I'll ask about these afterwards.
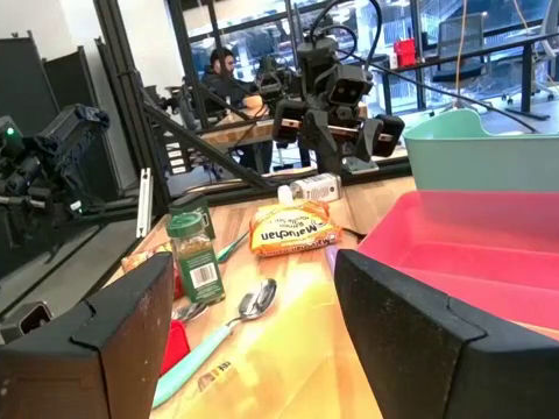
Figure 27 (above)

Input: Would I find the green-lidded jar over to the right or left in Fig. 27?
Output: Left.
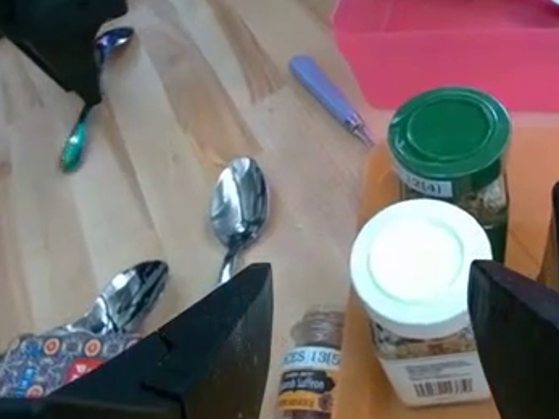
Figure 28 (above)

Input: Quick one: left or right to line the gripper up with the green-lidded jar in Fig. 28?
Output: Right.
